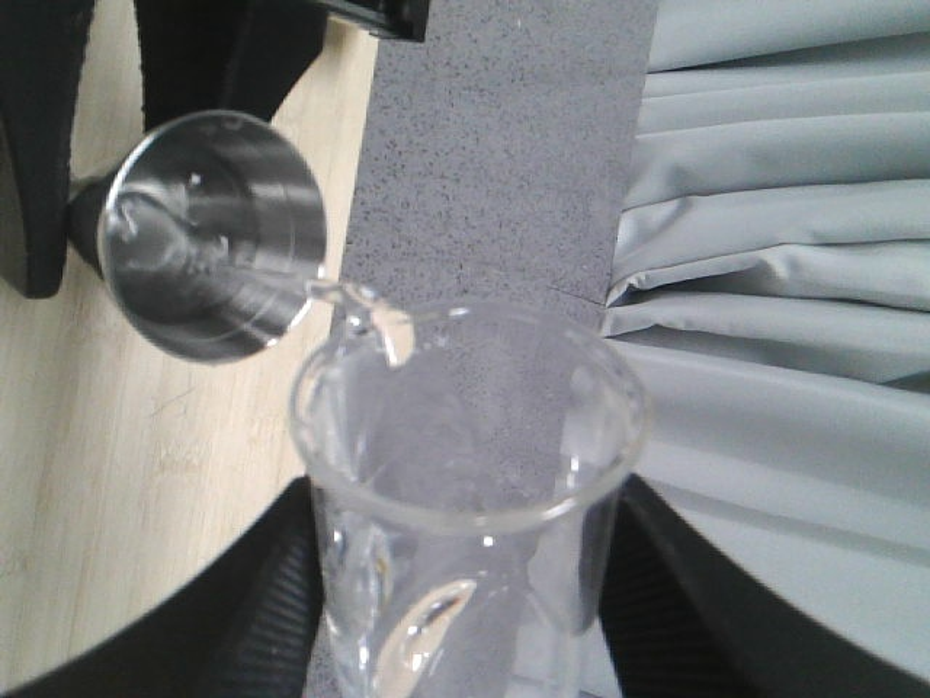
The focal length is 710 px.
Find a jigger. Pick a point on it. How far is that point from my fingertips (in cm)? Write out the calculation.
Where the fingertips would meet: at (474, 527), depth ≈ 11.7 cm
Jigger: at (201, 236), depth ≈ 14.5 cm
Forward = object depth - fingertip depth = 14.5 - 11.7 = 2.8 cm
Right of the fingertips ≈ -5.5 cm
Down from the fingertips ≈ -5.2 cm
Distance = √(forward² + right² + down²) = √(2.8² + (-5.5)² + (-5.2)²) = 8.1 cm
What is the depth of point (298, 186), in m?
0.144
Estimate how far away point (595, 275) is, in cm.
58.3
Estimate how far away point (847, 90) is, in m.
0.510
